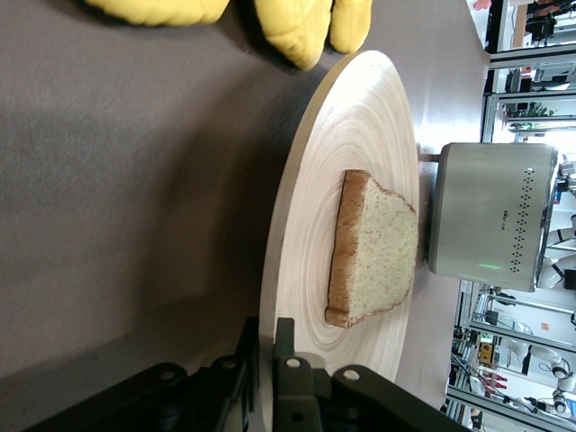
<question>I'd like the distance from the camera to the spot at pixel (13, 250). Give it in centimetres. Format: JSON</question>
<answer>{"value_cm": 10.8}</answer>
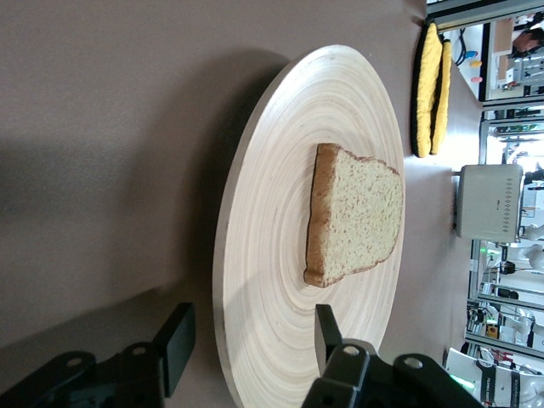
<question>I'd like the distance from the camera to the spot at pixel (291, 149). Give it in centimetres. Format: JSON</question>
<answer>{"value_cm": 23.4}</answer>
